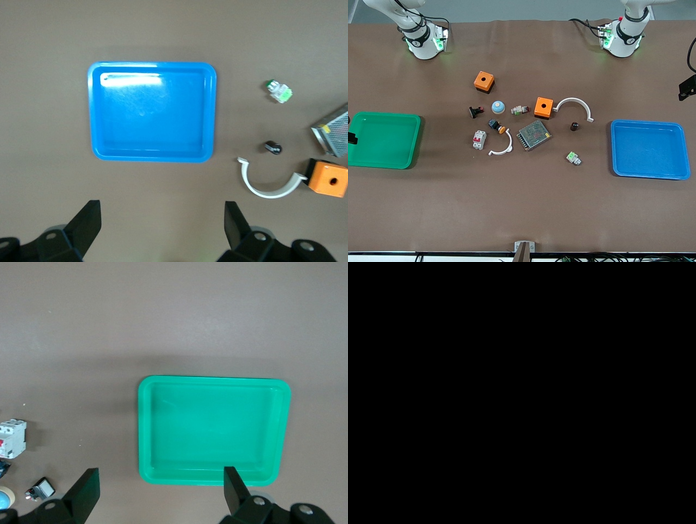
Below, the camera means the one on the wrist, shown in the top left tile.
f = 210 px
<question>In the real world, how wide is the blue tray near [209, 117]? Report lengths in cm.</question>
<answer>33.8 cm.</answer>
